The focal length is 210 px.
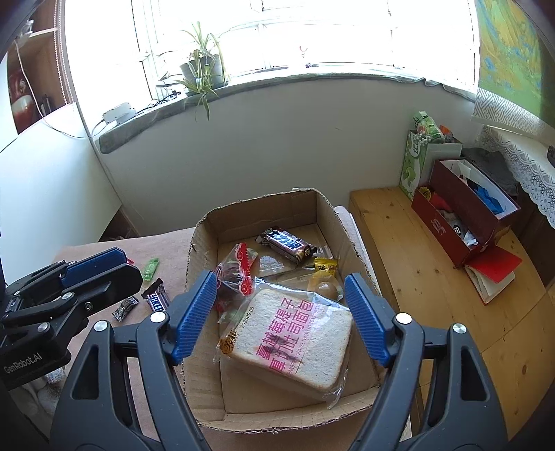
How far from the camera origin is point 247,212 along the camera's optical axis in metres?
0.297

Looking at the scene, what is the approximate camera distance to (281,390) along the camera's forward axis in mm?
158

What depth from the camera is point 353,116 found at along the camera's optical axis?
58.9 cm

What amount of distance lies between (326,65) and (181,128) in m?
0.982

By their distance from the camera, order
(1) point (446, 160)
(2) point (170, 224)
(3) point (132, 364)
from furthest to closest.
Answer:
(2) point (170, 224) → (1) point (446, 160) → (3) point (132, 364)

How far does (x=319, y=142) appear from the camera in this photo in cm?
64.9

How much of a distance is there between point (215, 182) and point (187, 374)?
2.180 feet

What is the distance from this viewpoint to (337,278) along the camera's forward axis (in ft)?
0.804

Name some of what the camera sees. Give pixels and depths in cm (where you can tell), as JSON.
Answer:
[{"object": "jelly cup", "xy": [324, 288], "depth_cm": 22.1}, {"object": "wooden bench", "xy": [434, 278], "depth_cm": 45.5}, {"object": "dark chocolate bar", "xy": [286, 244], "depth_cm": 26.6}, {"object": "open cardboard box", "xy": [205, 250], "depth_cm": 26.8}, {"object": "green carton", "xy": [415, 163], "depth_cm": 61.7}, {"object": "red box", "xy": [464, 217]}]

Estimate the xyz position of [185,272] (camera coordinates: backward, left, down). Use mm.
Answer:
(-289, 139, 79)

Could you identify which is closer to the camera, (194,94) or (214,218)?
(214,218)

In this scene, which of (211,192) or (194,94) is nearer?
(194,94)

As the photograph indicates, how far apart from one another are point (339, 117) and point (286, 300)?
59.3 centimetres

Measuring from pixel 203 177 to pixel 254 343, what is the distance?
2.121 ft

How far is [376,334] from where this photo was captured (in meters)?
0.068

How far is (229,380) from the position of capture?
16.9 cm

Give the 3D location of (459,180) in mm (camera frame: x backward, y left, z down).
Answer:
(-450, -524, -112)

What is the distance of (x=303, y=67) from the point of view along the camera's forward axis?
0.969 m
